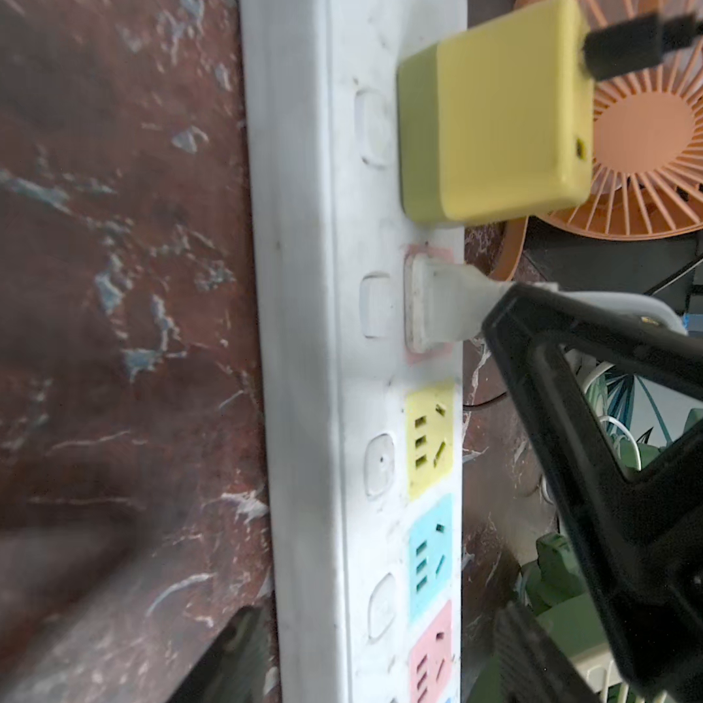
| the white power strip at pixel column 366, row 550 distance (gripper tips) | 29 millimetres |
